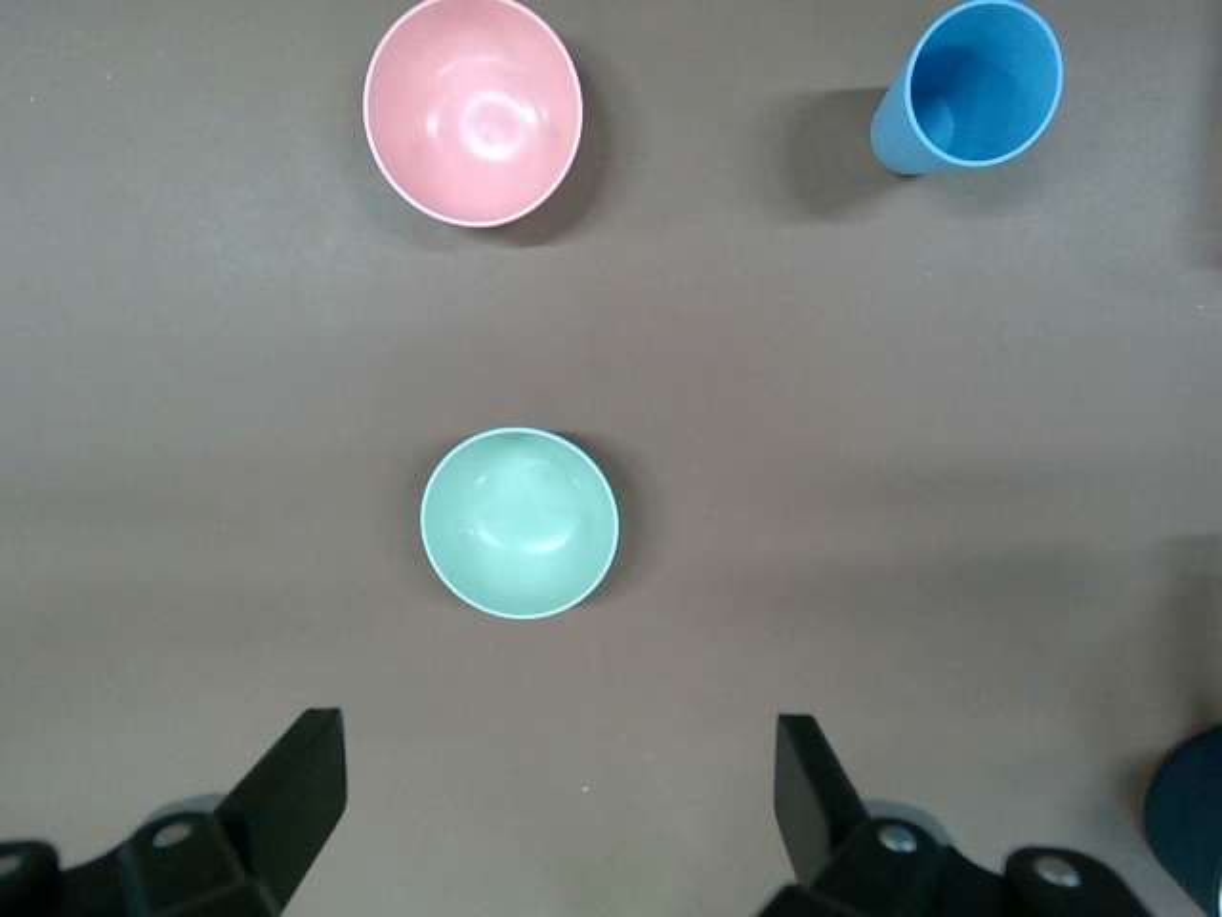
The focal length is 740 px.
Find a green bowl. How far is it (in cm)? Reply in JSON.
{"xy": [520, 516], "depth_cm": 54.6}
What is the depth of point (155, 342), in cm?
53.6
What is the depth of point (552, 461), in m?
0.533
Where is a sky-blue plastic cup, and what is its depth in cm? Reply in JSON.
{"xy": [974, 96], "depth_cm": 45.5}
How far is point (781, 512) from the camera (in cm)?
54.3
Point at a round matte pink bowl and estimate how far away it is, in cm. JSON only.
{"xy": [472, 90], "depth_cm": 48.5}
